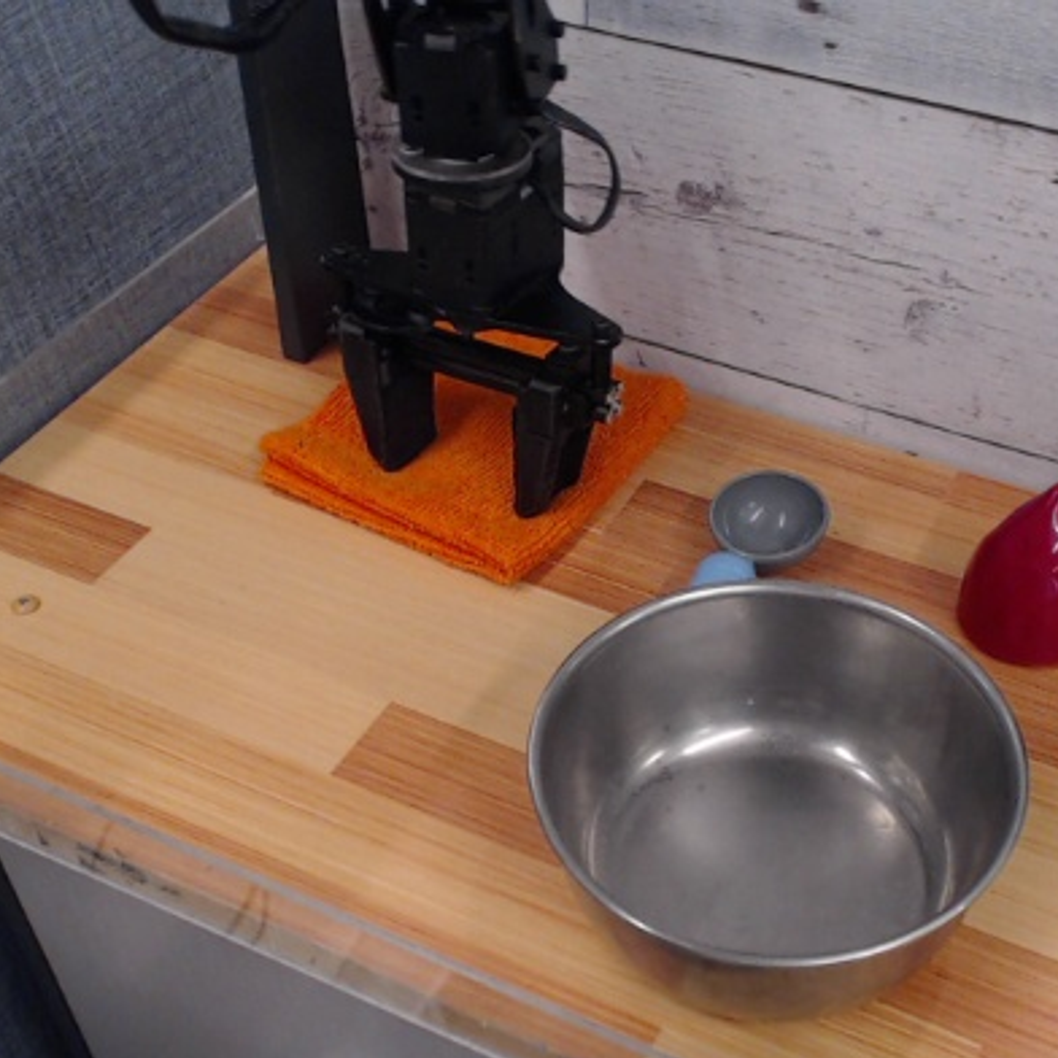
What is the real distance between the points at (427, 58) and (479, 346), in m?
0.096
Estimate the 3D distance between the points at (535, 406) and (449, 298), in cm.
4.0
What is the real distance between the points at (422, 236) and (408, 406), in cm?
7.2
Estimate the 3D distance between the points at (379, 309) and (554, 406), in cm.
7.1
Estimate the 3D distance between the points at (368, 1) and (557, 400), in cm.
11.9
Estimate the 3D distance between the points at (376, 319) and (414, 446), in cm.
4.9
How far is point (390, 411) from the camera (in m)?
0.523
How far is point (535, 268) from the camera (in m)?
0.495
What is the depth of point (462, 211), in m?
0.462
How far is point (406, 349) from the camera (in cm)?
51.3
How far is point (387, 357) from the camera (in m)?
0.510
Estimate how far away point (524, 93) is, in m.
0.444
